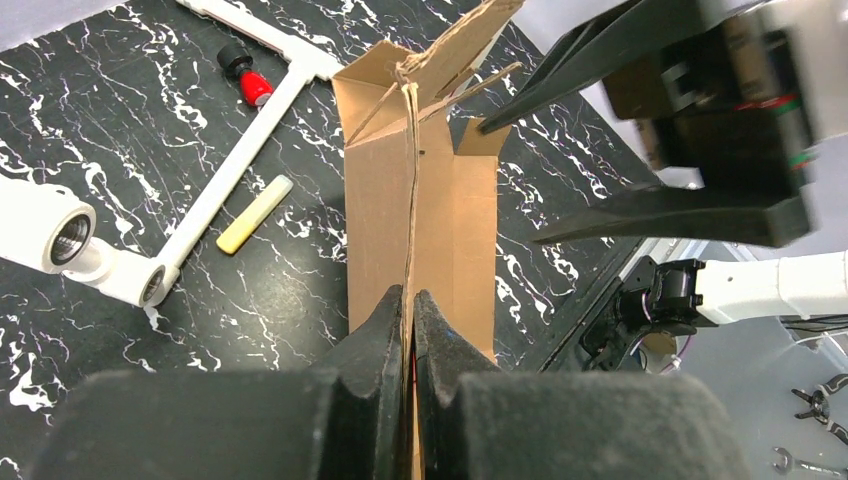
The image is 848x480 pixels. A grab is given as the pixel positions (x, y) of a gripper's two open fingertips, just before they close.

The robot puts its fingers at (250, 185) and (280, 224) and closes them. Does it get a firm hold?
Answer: Yes

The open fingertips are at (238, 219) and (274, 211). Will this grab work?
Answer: No

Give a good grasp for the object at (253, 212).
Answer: [[242, 204], [271, 225]]

